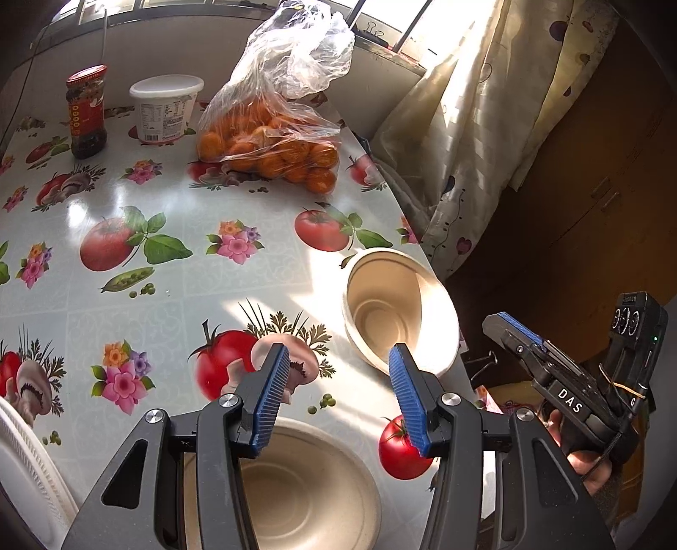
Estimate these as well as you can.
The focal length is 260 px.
If I'm looking through this camera, how far away is the tablecloth at [178, 296] (inches)?
7.7
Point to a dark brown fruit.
can't see any dark brown fruit
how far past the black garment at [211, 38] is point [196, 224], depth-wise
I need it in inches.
not in view
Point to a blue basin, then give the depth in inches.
not visible
